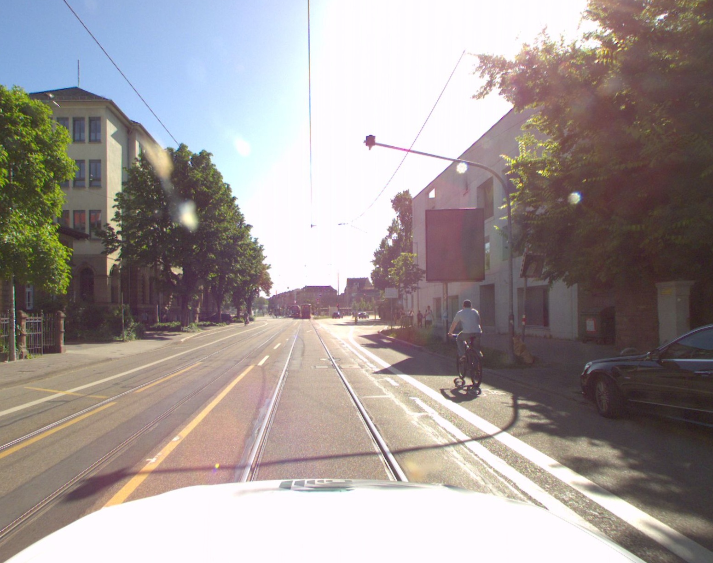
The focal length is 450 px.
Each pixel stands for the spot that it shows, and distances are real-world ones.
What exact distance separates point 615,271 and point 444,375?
18.0 feet

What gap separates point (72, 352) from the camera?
17373 mm

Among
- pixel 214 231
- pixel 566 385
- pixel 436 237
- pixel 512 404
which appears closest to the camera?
pixel 512 404

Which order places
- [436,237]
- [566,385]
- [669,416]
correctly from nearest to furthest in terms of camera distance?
[669,416]
[566,385]
[436,237]

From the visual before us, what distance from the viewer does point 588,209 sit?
13419mm

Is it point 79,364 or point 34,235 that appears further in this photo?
point 79,364

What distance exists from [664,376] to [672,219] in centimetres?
603

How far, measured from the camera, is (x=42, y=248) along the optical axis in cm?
1207

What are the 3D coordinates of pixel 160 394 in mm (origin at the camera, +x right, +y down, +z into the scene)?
(-3719, 2109, 7940)

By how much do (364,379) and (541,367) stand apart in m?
5.18

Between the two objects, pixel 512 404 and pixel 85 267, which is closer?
pixel 512 404

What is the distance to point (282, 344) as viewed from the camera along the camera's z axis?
69.8 ft

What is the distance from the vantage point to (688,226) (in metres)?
10.2

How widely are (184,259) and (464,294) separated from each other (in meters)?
21.3

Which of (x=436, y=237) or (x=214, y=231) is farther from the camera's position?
(x=214, y=231)

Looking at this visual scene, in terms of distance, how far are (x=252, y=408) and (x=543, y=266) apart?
11.4 meters

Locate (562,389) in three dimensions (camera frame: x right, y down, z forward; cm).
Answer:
(392, 210, 905)

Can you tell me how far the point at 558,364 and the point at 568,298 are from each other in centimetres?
897

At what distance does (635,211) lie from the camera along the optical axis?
38.8 feet

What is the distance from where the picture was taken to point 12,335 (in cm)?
1385

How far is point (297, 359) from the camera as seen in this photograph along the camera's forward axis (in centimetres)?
1511

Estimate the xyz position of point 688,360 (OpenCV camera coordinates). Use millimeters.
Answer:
(3774, 926, 5556)

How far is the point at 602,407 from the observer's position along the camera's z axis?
22.7 feet
